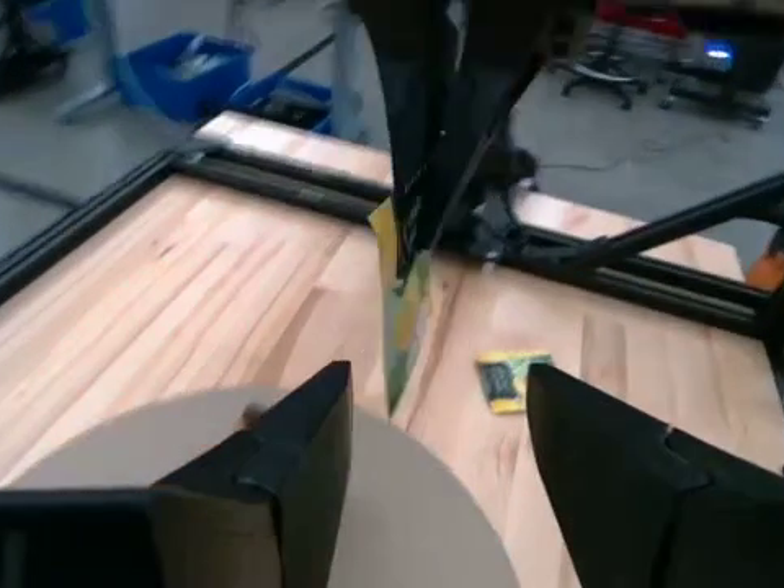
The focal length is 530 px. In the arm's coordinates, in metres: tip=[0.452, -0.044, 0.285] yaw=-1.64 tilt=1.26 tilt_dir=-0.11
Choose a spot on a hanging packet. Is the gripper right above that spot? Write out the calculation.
Hanging packet: pixel (399, 319)
Spot straight below the gripper: below the image
Offset right in the image ≈ -0.006 m
Offset up in the image ≈ 0.046 m
Image right, in the arm's axes = (cos(yaw), sin(yaw)) = (cos(-1.64), sin(-1.64)) = (-0.069, -0.998)
Image up, in the arm's axes = (-sin(yaw), cos(yaw)) = (0.998, -0.069)
Move = offset right * image right + offset up * image up = -0.006 * (-0.069, -0.998) + 0.046 * (0.998, -0.069) = (0.046, 0.003) m
Goal = tip + move = (0.452, -0.044) + (0.046, 0.003) = (0.498, -0.041) m
Distance to move = sqrt(0.046^2 + 0.003^2) = 0.046 m
Lined up (within 0.02 m)? 0.046 >= 0.02, so no
